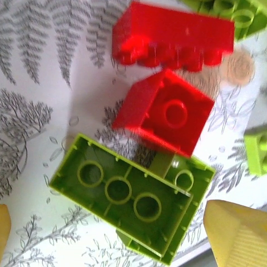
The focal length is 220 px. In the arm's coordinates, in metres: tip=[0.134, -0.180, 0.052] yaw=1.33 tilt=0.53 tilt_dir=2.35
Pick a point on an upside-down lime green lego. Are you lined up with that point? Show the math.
Upside-down lime green lego: at (131, 197)
Where the gripper would land: (97, 202)
Error right in the picture ≈ 0.017 m
Error up in the picture ≈ 0.002 m
Picture right, in the arm's axes = (cos(yaw), sin(yaw)) = (cos(1.33), sin(1.33)) = (0.238, 0.971)
Picture up, in the arm's axes = (-sin(yaw), cos(yaw)) = (-0.971, 0.238)
Move = error right × picture right + error up × picture up = 0.017 × (0.238, 0.971) + 0.002 × (-0.971, 0.238) = (0.002, 0.017) m
Goal = tip + move = (0.134, -0.180) + (0.002, 0.017) = (0.136, -0.163) m
Length of the move = √(0.002² + 0.017²) = 0.017 m
Lined up (within 0.02 m)? 0.017 < 0.02, so yes
